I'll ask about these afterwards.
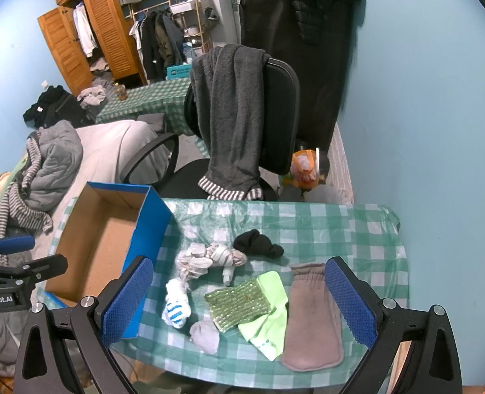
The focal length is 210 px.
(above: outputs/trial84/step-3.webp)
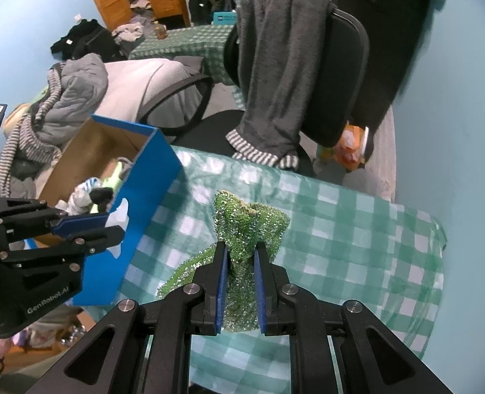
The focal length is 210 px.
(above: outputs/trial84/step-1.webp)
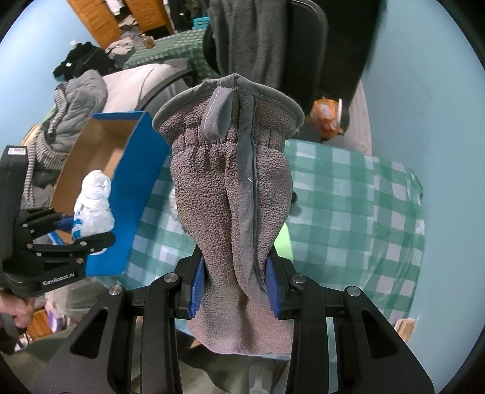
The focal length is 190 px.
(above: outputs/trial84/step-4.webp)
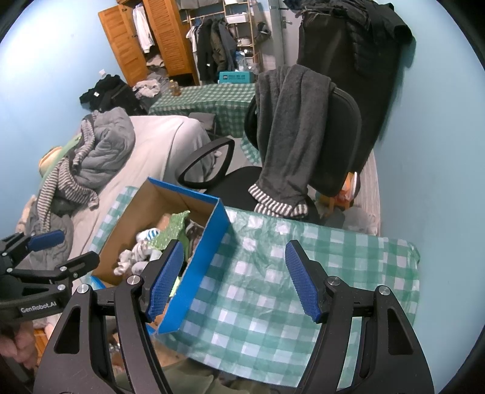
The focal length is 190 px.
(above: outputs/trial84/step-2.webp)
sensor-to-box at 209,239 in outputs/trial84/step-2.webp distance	37.6 cm
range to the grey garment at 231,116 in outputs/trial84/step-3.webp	64.4 cm
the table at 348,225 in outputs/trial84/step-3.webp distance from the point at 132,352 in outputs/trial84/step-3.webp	55.0 cm
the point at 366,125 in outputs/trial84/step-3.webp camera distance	62.5 cm
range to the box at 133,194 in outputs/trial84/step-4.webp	30.6 cm
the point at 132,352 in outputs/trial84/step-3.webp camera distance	30.0 cm
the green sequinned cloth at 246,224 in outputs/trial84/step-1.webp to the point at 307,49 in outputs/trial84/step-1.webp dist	48.6 cm
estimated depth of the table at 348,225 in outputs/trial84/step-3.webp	41.6 cm
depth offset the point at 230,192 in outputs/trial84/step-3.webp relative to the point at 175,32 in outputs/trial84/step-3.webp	-73.7 cm
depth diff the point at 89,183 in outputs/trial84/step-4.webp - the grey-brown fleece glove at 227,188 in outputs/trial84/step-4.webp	6.8 cm
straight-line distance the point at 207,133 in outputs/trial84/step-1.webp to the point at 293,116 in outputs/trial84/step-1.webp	31.2 cm
